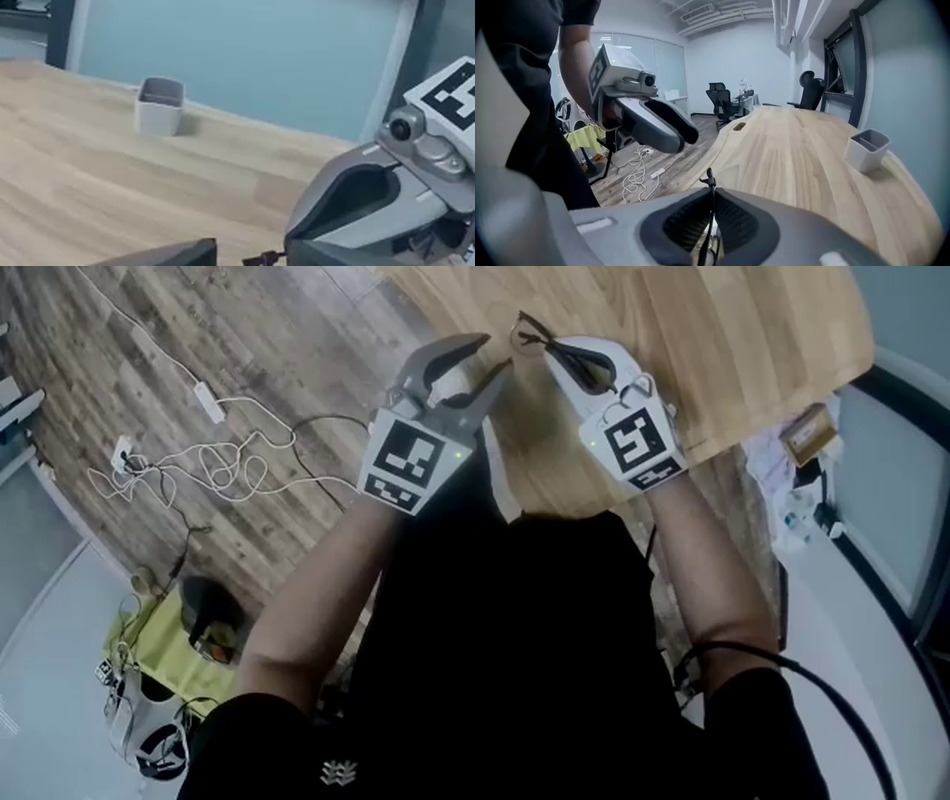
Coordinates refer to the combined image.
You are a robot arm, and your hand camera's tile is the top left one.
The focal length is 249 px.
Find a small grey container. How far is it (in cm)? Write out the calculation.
Pixel: (161, 104)
Opposite edges: (136, 107), (182, 107)
Apparent span = 182 − 136 = 46 px
Real span ≈ 8.8 cm
Distance from the camera = focal length × real span ÷ apparent span = 249 × 8.8 ÷ 46 = 47.6 cm
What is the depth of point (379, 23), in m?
1.03
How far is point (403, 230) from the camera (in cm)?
13.2
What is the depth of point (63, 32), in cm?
112.0
